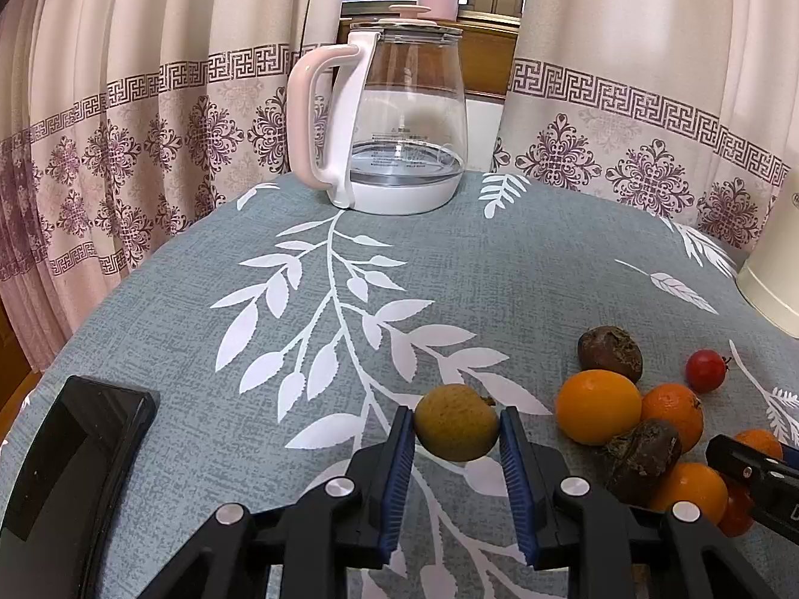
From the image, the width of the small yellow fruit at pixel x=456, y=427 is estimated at 3 centimeters.
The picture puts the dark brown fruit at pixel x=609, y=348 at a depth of 20 centimeters.
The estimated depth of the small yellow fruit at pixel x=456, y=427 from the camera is 11 centimeters.
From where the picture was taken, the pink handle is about 24 centimeters away.
